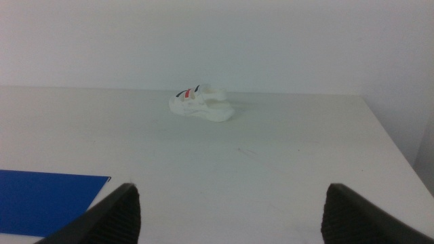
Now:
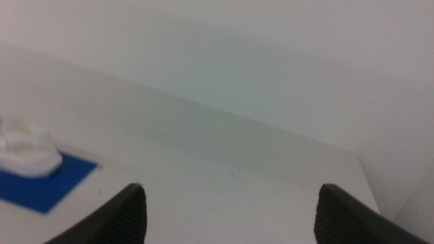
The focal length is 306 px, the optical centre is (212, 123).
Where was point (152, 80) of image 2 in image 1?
[143, 84]
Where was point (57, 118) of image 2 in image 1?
[60, 144]
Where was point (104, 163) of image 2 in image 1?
[114, 174]
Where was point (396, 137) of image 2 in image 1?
[397, 69]
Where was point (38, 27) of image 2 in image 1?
[19, 65]
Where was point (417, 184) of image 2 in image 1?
[431, 110]
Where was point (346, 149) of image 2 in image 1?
[350, 95]
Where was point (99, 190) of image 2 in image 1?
hidden
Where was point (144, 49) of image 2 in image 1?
[125, 56]
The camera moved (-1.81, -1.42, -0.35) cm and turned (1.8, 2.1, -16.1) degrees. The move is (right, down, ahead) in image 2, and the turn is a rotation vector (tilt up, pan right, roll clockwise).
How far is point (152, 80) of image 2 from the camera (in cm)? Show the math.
Same point in image 1: (143, 84)
Lens distortion: small
With the camera's turn undone = (143, 84) rotated by (-1.8, -2.1, 16.1) degrees = (144, 74)
Disparity in x = 144 - 152 = -8 px, too small to triangulate
Depth by eye ~ 66.8 cm
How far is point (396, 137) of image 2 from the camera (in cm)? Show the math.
Same point in image 1: (397, 69)
Lens distortion: small
With the camera's turn undone = (397, 69) rotated by (-1.8, -2.1, 16.1) degrees = (388, 130)
Disparity in x = 388 - 396 = -8 px, too small to triangulate
Depth by eye ~ 61.4 cm
